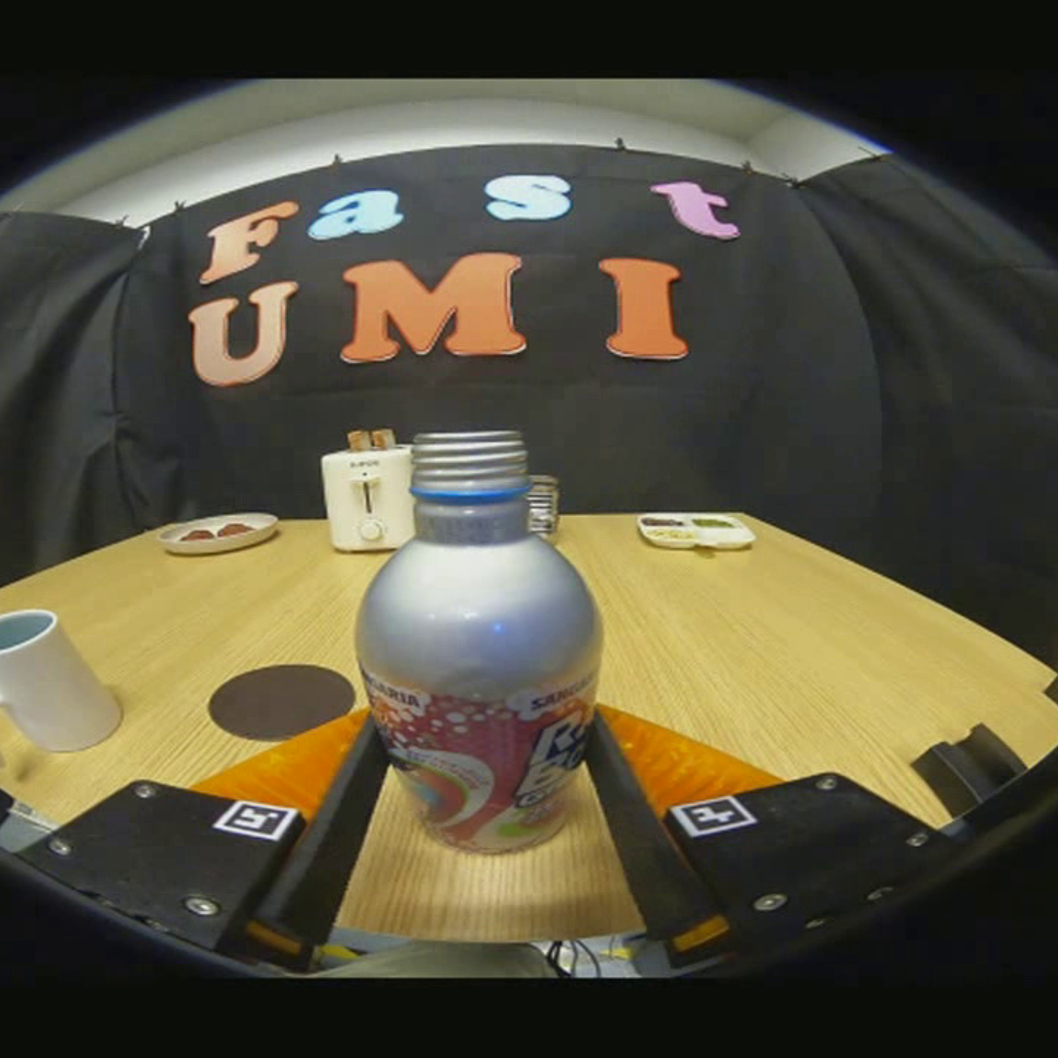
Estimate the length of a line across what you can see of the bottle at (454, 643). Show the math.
Real span ≈ 6.1 cm
Endpoints: (356, 643), (600, 643)
Span in the image = 600 - 356 = 244 px
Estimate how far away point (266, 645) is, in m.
0.364
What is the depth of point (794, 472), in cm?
82.6
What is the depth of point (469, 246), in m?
0.823
